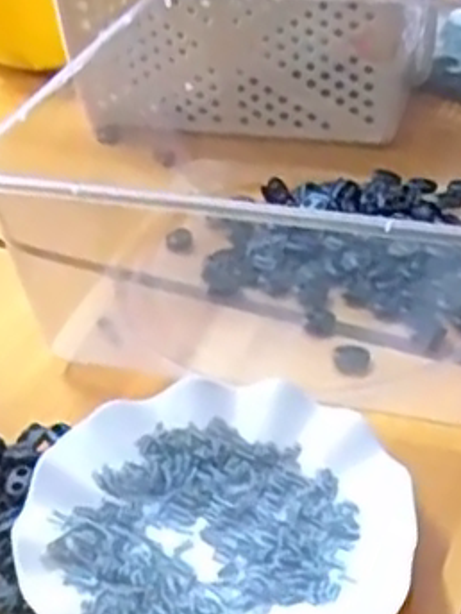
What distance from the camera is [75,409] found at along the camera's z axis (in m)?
0.606

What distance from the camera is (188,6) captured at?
0.776 metres

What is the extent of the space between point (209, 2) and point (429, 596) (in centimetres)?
48.3

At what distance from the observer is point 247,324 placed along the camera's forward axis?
25.37 inches

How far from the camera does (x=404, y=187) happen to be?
2.391 feet

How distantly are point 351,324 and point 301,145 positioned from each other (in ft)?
0.807

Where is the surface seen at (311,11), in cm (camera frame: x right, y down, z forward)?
(6.0, -21.8, 75.7)

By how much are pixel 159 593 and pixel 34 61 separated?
612 mm

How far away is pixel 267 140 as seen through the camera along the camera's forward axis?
2.775ft

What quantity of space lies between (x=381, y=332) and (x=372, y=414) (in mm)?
92

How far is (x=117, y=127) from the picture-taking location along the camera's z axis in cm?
84.2

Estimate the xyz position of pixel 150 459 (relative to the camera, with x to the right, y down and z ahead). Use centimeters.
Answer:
(-4.1, 7.9, 53.6)

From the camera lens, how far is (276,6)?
757mm

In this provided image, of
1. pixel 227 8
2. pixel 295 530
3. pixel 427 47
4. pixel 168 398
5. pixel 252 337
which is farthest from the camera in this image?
pixel 427 47

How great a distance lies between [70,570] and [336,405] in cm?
17.0

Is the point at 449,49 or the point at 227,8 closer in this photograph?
the point at 227,8

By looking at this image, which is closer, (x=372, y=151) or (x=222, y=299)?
(x=222, y=299)

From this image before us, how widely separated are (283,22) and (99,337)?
292 millimetres

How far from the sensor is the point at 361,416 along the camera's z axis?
543mm

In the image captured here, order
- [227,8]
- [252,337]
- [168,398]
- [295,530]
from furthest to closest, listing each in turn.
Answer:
[227,8], [252,337], [168,398], [295,530]

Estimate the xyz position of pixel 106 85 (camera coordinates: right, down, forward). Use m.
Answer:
(-0.102, -0.182, 0.838)

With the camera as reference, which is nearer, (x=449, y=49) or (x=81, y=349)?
(x=81, y=349)

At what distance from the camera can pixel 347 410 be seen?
546 millimetres
